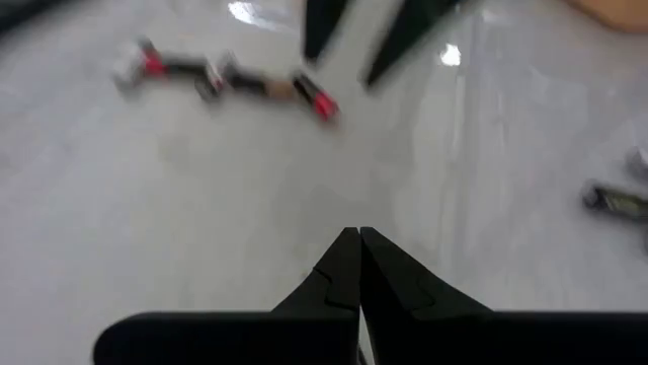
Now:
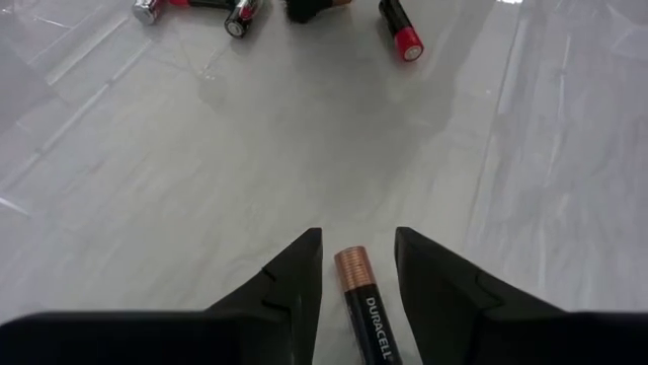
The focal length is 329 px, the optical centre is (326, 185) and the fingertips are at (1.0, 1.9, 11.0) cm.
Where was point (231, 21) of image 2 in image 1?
[204, 90]
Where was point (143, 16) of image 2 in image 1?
[121, 84]
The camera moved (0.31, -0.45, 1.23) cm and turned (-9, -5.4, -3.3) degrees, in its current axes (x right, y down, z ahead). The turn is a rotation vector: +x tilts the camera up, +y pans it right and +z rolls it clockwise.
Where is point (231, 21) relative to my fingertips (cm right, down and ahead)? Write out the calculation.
Same point in image 1: (204, 90)
Lens distortion: small
With the camera's turn undone = (204, 90) rotated by (9, 5.4, 3.3) degrees = (239, 28)
Disparity in x = 239 − 231 = 8 px, too small to triangulate
Depth ≈ 20.4 cm
Right of the camera = (x − centre x) × depth ÷ focal length = (231 − 326) × 20.4 ÷ 329 = -5.9 cm
Down from the camera = (y − centre y) × depth ÷ focal length = (21 − 185) × 20.4 ÷ 329 = -10.2 cm
Offset = (right, down, depth) − fingertips = (-5.9, -10.2, 20.4) − (1.0, 1.9, 11.0) = (-6.9, -12.1, 9.4) cm
Between the fingers? no
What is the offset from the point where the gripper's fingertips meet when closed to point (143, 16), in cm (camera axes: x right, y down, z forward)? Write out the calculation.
Same point in image 1: (121, 84)
Lens distortion: small
With the camera's turn undone = (121, 84) rotated by (9, 5.4, 3.3) degrees = (158, 20)
Disparity in x = 158 − 143 = 15 px
Pixels from centre = 158 − 326 = -168 px
Depth = (focal length × move right − pixels from centre × move ahead) ÷ disparity = (329 × 0.31 − (-168) × 1.23) ÷ 15 = (101.99 − (-206.64)) ÷ 15 = 308.63 ÷ 15 = 20.6 cm
Right of the camera ≈ -11.6 cm
Down from the camera ≈ -10.7 cm
Offset = (right, down, depth) − fingertips = (-11.6, -10.7, 20.6) − (1.0, 1.9, 11.0) = (-12.6, -12.6, 9.6) cm
Between the fingers? no
